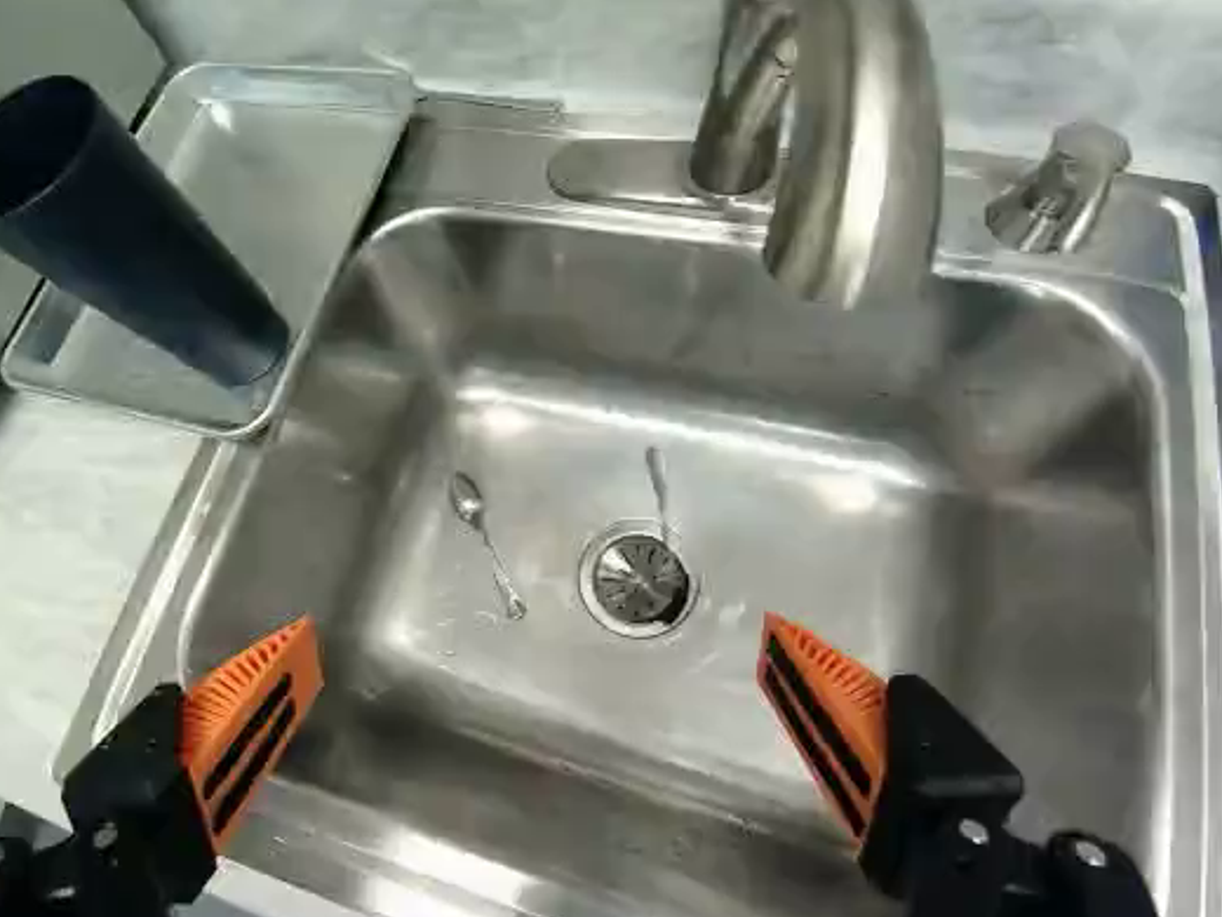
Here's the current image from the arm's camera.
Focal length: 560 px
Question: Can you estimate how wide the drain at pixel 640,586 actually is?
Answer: Measured across, the drain at pixel 640,586 comes to 3.9 in.

